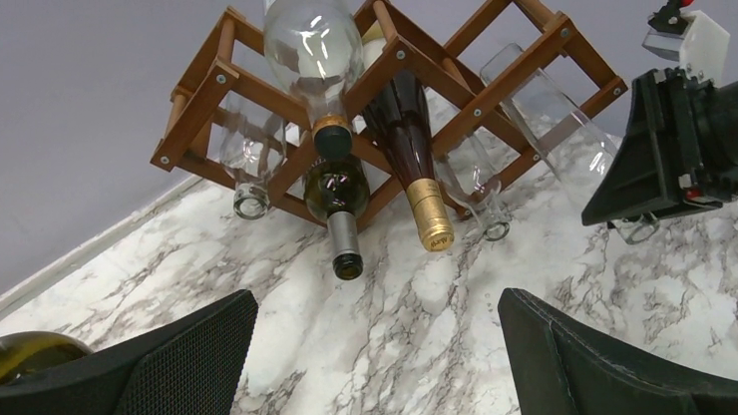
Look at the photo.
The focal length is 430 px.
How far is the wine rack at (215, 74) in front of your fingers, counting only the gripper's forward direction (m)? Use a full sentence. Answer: Along where the gripper points, the separation between its tips and the wine rack at (215, 74) is 0.259m.
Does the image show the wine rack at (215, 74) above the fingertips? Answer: Yes.
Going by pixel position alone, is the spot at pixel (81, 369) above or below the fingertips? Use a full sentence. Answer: The spot at pixel (81, 369) appears below the fingertips in the photo.
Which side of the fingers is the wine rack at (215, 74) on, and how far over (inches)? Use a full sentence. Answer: For the fingers to line up with the wine rack at (215, 74), the hand should shift 5.6in left.
